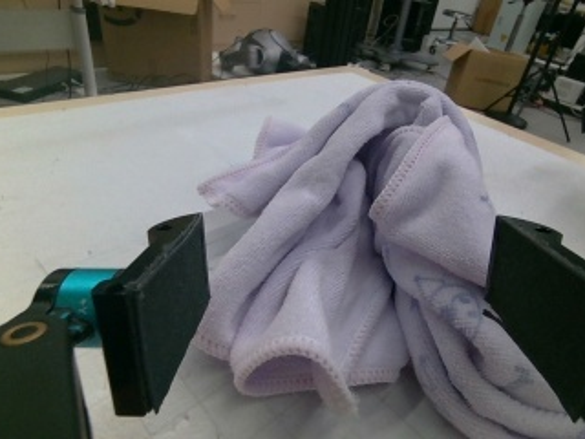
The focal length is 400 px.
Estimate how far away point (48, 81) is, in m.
1.926
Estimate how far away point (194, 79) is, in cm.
220.1
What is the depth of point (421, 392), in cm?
17.4
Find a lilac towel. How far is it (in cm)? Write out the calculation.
Position in the image: (361, 266)
Opposite edges: (426, 393), (430, 86)
Apparent size = √((430 - 426)² + (393 - 86)²) = 307 px
Actual size ≈ 14.5 cm
Distance = focal length × actual size / apparent size = 400 × 14.5 / 307 = 18.9 cm
